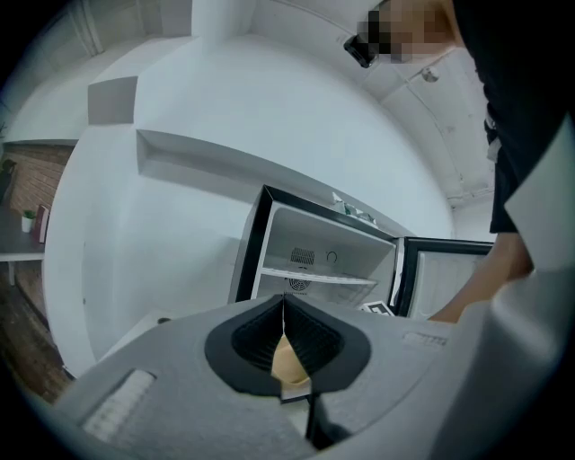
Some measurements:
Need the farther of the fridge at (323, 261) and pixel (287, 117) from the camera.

pixel (287, 117)

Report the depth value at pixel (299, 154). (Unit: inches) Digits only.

22.0

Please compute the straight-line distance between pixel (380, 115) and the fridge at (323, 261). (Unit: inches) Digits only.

66.8

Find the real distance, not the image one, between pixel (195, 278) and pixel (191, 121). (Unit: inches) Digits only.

26.1

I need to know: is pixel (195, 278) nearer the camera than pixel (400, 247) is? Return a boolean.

False

